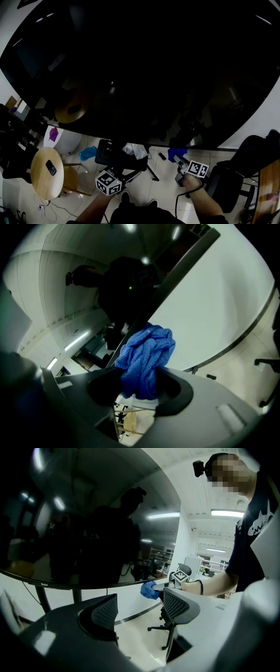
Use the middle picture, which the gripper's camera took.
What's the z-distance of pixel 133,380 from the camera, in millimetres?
Roughly 75 mm from the viewpoint.
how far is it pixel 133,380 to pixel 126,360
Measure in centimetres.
Estimated: 2.9 cm.
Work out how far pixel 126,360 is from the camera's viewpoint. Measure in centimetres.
I'd say 8.9 cm.
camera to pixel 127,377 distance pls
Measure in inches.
3.0 in from the camera.
